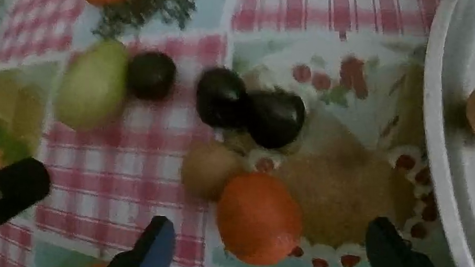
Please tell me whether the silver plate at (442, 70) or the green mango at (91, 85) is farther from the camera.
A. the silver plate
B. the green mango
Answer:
B. the green mango
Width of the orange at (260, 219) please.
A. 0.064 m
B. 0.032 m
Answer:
B. 0.032 m
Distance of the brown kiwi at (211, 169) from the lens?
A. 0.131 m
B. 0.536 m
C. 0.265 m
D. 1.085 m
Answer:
A. 0.131 m
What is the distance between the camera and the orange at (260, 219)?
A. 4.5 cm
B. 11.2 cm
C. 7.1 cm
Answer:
B. 11.2 cm
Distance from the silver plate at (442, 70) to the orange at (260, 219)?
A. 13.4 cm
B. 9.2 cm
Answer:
B. 9.2 cm
